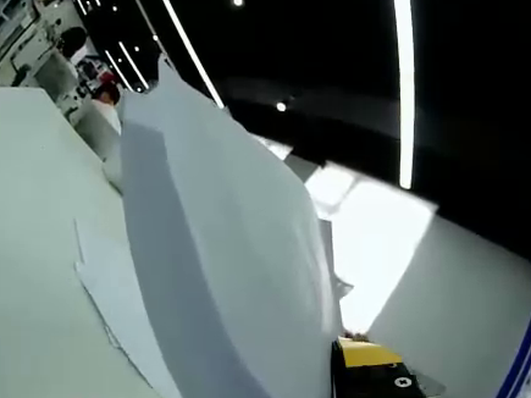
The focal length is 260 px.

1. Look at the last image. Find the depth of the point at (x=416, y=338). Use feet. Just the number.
5.6
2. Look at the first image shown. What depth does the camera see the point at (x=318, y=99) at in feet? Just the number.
9.8
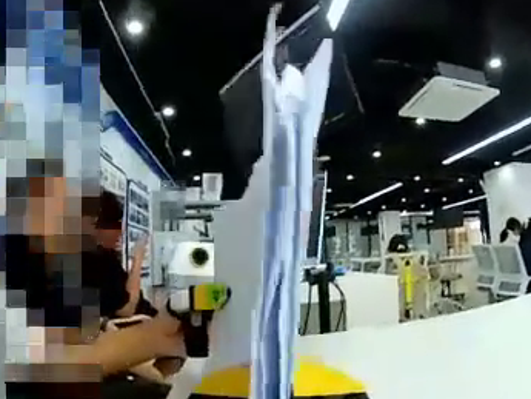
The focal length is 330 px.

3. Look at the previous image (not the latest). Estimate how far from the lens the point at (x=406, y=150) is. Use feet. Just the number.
7.2
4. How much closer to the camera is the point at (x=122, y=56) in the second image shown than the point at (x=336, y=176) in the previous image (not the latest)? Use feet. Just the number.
2.2
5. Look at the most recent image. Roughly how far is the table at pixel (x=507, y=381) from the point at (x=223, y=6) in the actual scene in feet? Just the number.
9.3
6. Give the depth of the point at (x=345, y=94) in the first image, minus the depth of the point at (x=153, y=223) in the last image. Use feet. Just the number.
-6.2
